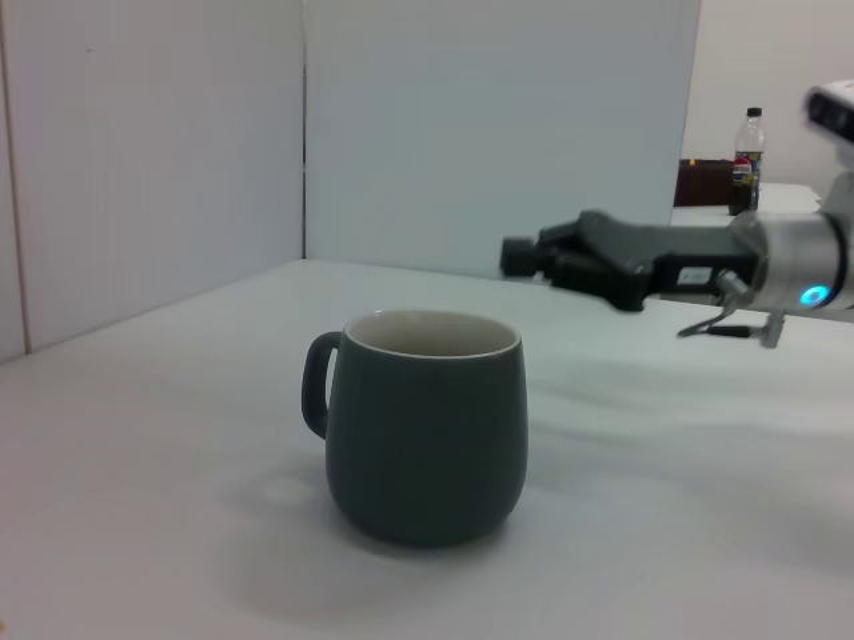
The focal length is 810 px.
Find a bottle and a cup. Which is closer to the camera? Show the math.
Bottle: pixel (751, 134), depth ≈ 180.8 cm
Cup: pixel (422, 426), depth ≈ 33.9 cm
Comparison: 33.9 < 180.8
Answer: cup
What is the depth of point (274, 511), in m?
0.377
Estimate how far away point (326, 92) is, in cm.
85.2
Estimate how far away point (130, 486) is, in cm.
39.6
